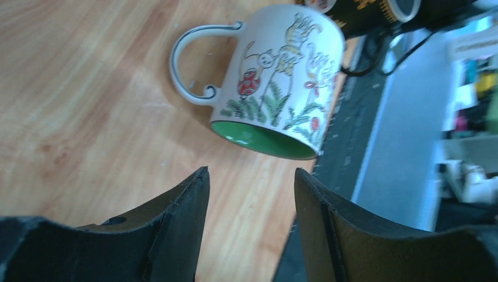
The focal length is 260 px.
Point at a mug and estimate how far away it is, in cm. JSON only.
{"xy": [272, 100], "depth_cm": 18.9}
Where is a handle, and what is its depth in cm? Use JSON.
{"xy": [204, 30], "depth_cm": 23.2}
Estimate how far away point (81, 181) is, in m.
0.19
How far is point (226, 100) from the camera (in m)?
0.20
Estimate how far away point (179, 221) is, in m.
0.09
